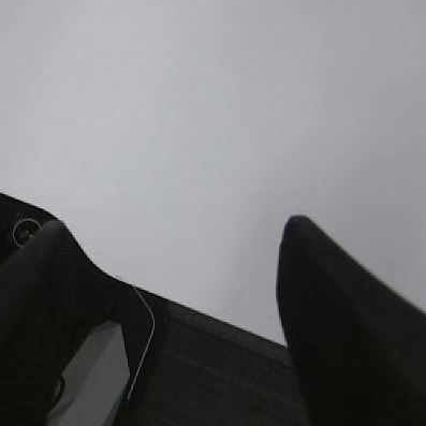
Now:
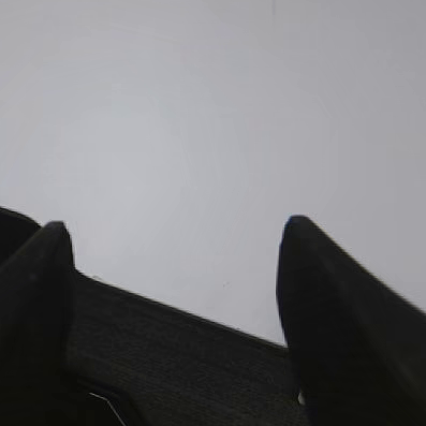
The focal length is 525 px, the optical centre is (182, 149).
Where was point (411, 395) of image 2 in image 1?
on the gripper
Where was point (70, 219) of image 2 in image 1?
[89, 217]
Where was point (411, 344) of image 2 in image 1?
on the gripper
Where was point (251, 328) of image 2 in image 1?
[260, 330]
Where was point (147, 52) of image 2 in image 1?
[167, 24]
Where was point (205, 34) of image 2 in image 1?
[233, 5]
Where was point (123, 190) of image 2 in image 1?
[142, 189]
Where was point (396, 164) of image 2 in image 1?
[419, 176]
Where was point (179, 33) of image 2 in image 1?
[204, 2]
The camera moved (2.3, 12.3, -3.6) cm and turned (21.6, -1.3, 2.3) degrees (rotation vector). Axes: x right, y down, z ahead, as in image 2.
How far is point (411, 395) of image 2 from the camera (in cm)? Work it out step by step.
Match in image 1: it moves with the camera, so can't triangulate
Depth by eye ≈ 6.0 cm
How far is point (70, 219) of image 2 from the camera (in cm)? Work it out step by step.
Match in image 1: (89, 217)
Lens distortion: small
Corrected for the turn = (89, 217) rotated by (-21.6, 1.3, -2.3) degrees = (97, 443)
Parallax in y = 443 - 219 = 224 px
Pixels from centre = 443 - 149 = 294 px
Depth = (focal length · move down - pixels from centre · move ahead) / parallax = (525 · 12.3 - 294 · (-3.6)) / 224 = (6457.5 - (-1058.4)) / 224 = 7515.9 / 224 = 33.6 cm
